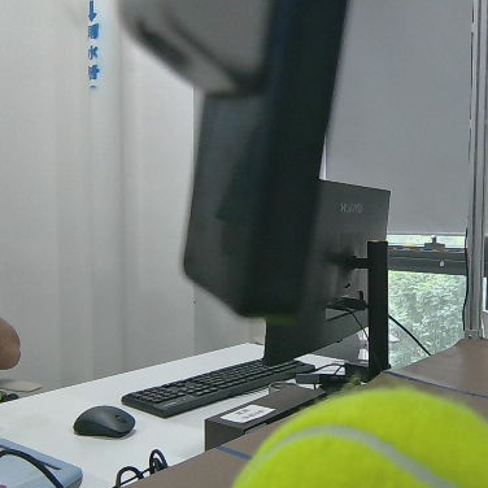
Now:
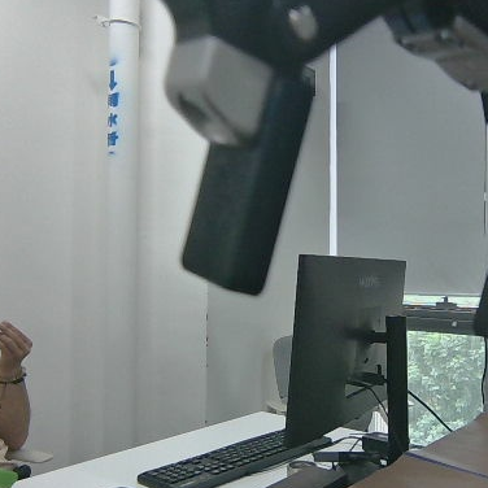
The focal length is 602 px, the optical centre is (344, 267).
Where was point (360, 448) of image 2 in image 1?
[342, 373]
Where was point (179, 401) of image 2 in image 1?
[168, 337]
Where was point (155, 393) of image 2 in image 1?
[143, 330]
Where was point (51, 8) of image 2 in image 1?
out of view
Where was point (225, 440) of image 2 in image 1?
[209, 366]
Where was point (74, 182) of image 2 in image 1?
[56, 117]
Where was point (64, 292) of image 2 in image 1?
[49, 229]
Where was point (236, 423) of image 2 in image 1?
[222, 353]
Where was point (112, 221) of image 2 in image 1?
[95, 156]
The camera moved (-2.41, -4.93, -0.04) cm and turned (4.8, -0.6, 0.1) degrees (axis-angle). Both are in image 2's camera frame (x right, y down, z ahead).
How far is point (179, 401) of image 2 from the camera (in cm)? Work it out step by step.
In image 1: (168, 337)
Lens distortion: small
Corrected for the turn = (168, 337) rotated by (-4.8, 0.6, -0.1) degrees = (173, 389)
Parallax in y = 389 - 401 = -12 px
Pixels from centre = 389 - 267 = 122 px
Depth = (focal length * move down - pixels from centre * move ahead) / parallax = (602 * (-4.93) - 122 * (-0.04)) / (-12) = (-2967.86 - (-4.88)) / (-12) = -2962.98 / (-12) = 246.9 cm
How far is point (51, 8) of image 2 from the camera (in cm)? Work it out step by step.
In image 1: out of view, so can't triangulate
Depth by eye ~ 249.1 cm
